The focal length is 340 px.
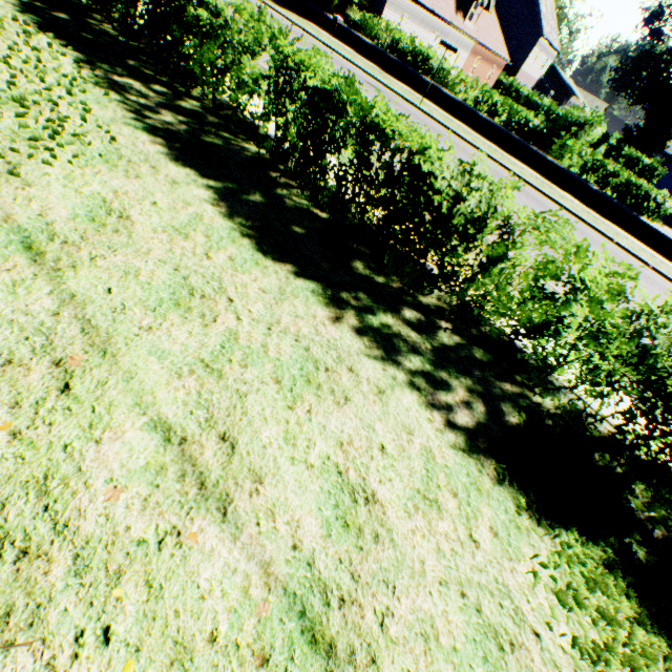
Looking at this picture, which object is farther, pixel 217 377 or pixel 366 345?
pixel 366 345

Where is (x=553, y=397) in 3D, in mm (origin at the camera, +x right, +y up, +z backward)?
(3098, -873, -4777)

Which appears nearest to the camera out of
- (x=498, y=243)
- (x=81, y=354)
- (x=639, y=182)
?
(x=81, y=354)

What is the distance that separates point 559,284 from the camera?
26.1 ft

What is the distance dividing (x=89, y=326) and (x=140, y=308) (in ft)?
1.42

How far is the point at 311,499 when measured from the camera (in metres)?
2.65

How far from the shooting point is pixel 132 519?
7.07 feet

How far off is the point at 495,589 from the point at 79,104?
7922 millimetres

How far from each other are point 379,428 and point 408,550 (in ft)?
3.40

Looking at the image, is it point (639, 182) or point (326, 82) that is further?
point (639, 182)

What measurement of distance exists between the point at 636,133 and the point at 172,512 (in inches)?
3438

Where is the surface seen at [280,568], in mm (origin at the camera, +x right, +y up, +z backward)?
(-375, -1583, -2287)

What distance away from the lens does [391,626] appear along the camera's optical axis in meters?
2.31

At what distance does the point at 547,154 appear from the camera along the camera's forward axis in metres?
16.7

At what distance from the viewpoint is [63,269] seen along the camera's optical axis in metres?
3.14

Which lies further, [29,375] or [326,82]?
[326,82]

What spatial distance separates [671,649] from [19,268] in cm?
661

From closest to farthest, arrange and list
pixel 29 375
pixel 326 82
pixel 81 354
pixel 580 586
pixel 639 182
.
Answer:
1. pixel 29 375
2. pixel 81 354
3. pixel 580 586
4. pixel 326 82
5. pixel 639 182

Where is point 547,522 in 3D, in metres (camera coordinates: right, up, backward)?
(2.13, -1.87, -3.38)

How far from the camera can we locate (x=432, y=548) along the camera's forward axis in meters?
2.77

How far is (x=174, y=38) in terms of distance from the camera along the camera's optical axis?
6164 mm

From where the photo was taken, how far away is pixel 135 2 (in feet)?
20.7

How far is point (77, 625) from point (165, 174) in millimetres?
4917
